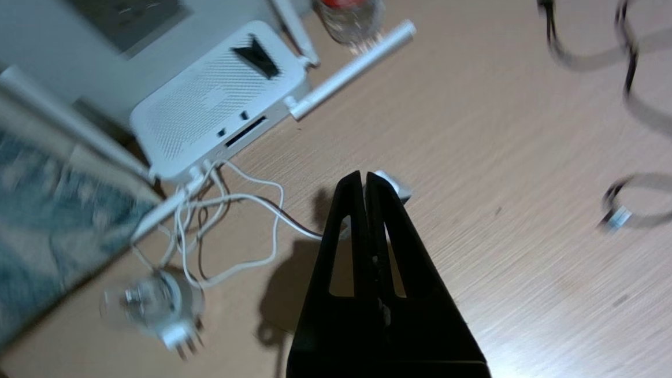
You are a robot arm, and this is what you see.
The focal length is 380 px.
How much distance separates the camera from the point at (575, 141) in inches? approximately 12.9 inches
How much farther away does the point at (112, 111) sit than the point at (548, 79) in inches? approximately 3.2 inches
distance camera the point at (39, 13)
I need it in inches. approximately 12.7 inches
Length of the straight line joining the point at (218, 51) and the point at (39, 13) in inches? approximately 6.5 inches
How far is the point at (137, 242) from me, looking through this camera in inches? approximately 16.2 inches
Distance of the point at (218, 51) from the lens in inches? approximately 17.1 inches
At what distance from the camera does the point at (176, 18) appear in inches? approximately 15.5 inches
